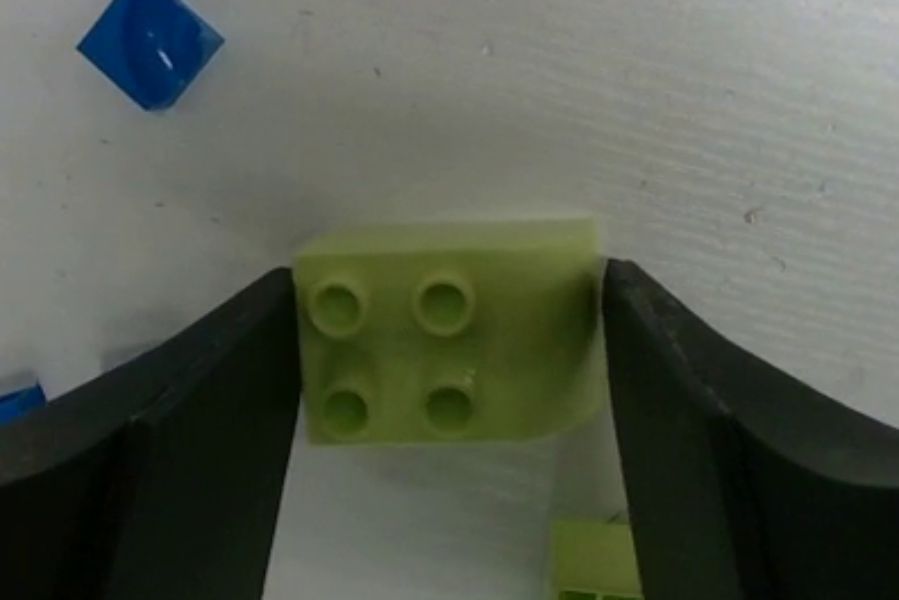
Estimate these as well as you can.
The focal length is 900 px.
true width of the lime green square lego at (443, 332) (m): 0.034
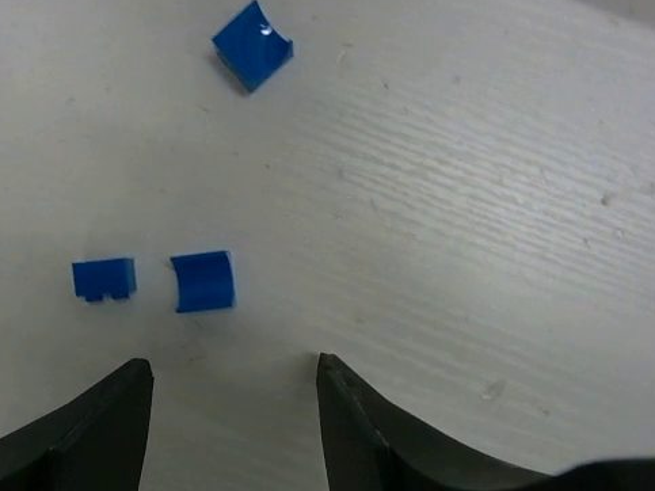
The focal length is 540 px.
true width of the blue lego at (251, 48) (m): 0.016
